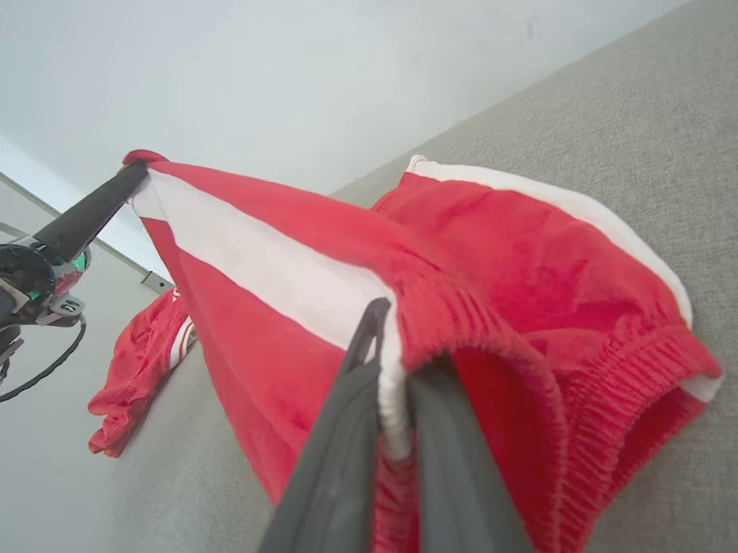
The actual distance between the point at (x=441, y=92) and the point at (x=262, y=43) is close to 28.2 cm.
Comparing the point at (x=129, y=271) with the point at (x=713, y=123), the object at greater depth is the point at (x=129, y=271).
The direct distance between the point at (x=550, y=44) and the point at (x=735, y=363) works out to 49.4 cm.
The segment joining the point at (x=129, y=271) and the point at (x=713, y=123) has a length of 137.2 cm.
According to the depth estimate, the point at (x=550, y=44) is 49.2 cm from the camera.
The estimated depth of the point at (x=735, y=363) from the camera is 12.3 cm.
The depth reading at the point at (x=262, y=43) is 65.2 cm.
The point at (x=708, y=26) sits 24.5 cm from the camera.
